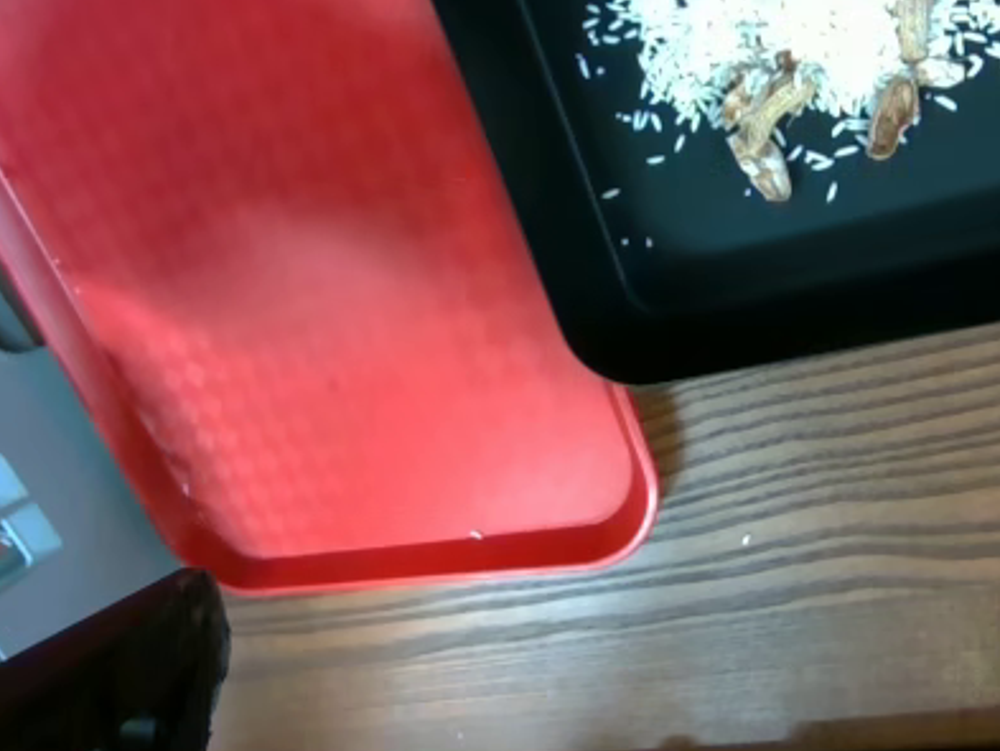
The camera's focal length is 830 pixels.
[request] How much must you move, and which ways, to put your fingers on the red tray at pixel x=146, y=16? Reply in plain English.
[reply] In gripper coordinates, the offset from the fingertips to the red tray at pixel x=146, y=16 is 196mm to the left, 41mm up and 280mm forward.
